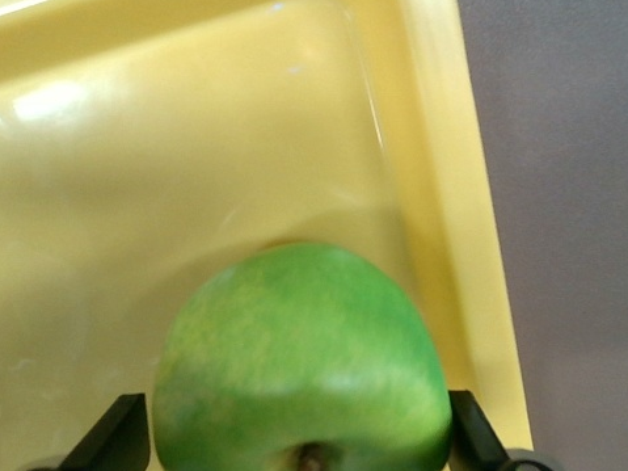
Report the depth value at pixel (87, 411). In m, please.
roughly 0.194 m
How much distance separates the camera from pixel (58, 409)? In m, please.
roughly 0.194 m
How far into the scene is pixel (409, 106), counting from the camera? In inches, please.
roughly 5.3 in
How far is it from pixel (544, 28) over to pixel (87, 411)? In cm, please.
roughly 20.7 cm
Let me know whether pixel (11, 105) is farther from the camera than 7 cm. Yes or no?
yes
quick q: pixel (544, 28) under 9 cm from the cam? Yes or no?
no
